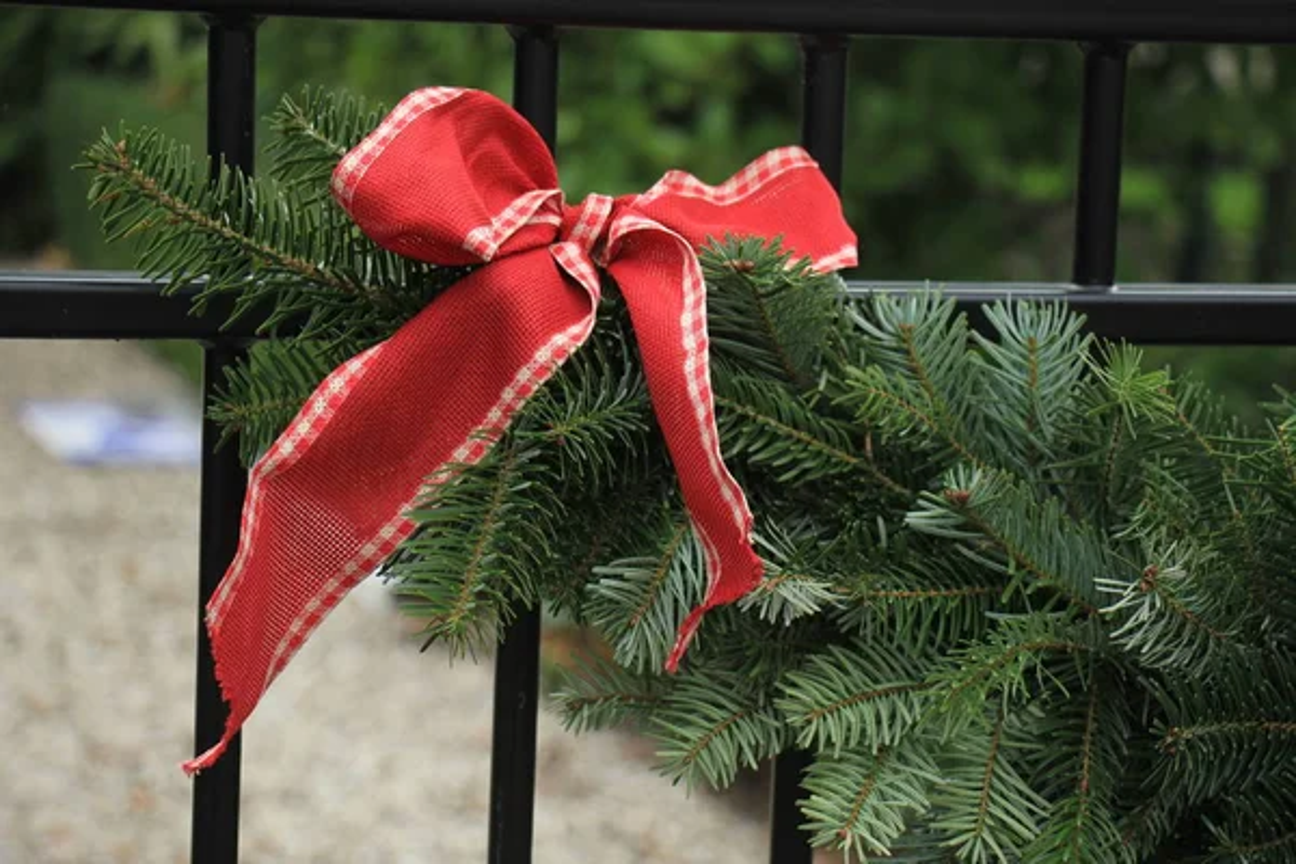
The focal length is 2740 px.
the ribbon tail near x=379, y=461 width across (cm)	5
3D dist the ribbon tail near x=379, y=461 to the pine branch near x=253, y=243 (cm)	9
depth to the pine branch near x=253, y=243 (cm)	103
the ribbon tail near x=379, y=461 long side (cm)	23
gripper opening for the pine branch near x=253, y=243 (cm)	5
